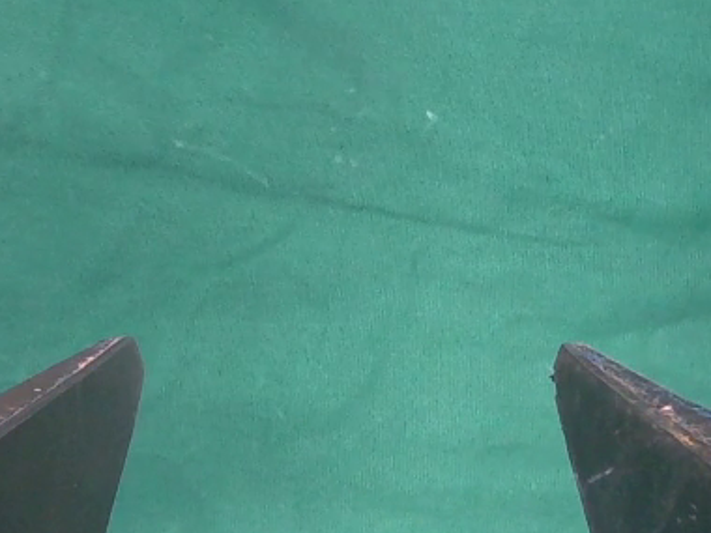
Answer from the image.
How far back from the lens is the spot at (x=17, y=133)? [centimeters] Just the number. Answer: 21.7
How far does the spot at (x=524, y=144) lie from the point of view of this shot? [centimeters] Just the number. Answer: 24.8
What distance separates the spot at (x=109, y=176) from the spot at (x=524, y=144)? [centimeters] Just the number. Answer: 13.5
How far off is the spot at (x=560, y=408) from whoever took this picture? [centimeters] Just the number. Answer: 14.8
Say which is more distant from the camera: the spot at (x=158, y=42) or the spot at (x=597, y=462). Answer: spot at (x=158, y=42)
What's the camera's distance to the spot at (x=109, y=176)? [centimeters] Just the number. Answer: 22.4
Report the depth value at the spot at (x=377, y=55). [centimeters] Just the number. Answer: 23.4
